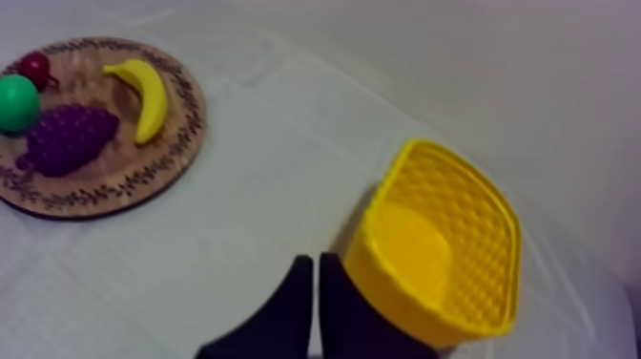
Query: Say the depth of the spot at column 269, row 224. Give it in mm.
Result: 390 millimeters
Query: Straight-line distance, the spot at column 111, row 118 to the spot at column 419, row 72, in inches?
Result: 19.0 inches
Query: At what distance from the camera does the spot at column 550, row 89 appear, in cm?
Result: 53.5 centimeters
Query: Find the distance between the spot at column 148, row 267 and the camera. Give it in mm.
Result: 304 millimeters
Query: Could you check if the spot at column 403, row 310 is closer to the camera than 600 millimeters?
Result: yes
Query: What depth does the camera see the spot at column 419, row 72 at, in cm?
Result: 60.6 centimeters
